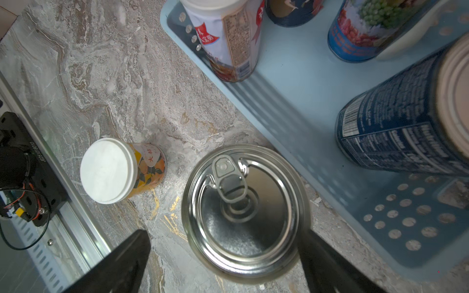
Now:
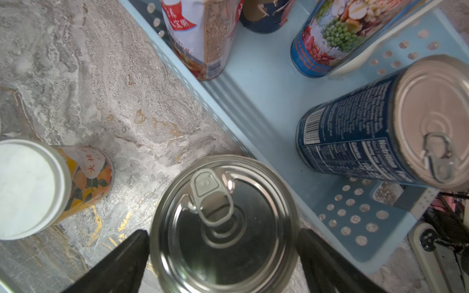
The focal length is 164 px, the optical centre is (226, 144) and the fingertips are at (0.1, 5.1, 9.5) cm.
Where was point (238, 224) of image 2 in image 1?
[252, 204]
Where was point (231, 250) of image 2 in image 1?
[245, 225]
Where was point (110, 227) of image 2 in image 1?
[165, 207]
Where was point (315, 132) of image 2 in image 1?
[353, 122]
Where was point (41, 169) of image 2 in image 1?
[120, 158]
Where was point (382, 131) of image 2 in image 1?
[423, 114]
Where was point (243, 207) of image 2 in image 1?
[257, 190]
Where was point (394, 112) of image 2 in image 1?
[437, 92]
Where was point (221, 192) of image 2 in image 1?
[237, 175]
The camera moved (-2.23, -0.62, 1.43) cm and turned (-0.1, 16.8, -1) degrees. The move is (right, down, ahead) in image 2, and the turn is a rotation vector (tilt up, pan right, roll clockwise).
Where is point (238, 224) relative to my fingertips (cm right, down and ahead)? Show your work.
Match in image 1: (252, 204)
Lens distortion: small
Without the rotation = (252, 204) rotated by (0.1, -16.8, 1) degrees = (203, 204)
Parallax in x = 203 - 238 = -35 px
Pixels from centre = 203 - 226 = -23 px
Depth = (focal length * move right - pixels from centre * move ahead) / parallax = (164 * (-2.23) - (-23) * 1.43) / (-35) = (-365.72 - (-32.89)) / (-35) = -332.83 / (-35) = 9.5 cm
Right of the camera ≈ 0.7 cm
Down from the camera ≈ 4.3 cm
From the fingertips = (right, down, depth) - fingertips = (0.7, 4.3, 9.5) - (0.1, 5.1, 9.5) = (0.6, -0.8, 0.0) cm
Would the fingertips close on that exact spot? yes
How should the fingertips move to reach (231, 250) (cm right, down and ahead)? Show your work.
Match in image 1: (245, 225)
Lens distortion: small
Without the rotation = (245, 225) rotated by (0.1, -16.8, 1) degrees = (195, 225)
Parallax in x = 195 - 231 = -36 px
Pixels from centre = 195 - 226 = -31 px
Depth = (focal length * move right - pixels from centre * move ahead) / parallax = (164 * (-2.23) - (-31) * 1.43) / (-36) = (-365.72 - (-44.33)) / (-36) = -321.39 / (-36) = 8.9 cm
Right of the camera ≈ 0.3 cm
Down from the camera ≈ 5.4 cm
From the fingertips = (right, down, depth) - fingertips = (0.3, 5.4, 8.9) - (0.1, 5.1, 9.5) = (0.2, 0.3, -0.6) cm
Would the fingertips close on that exact spot? yes
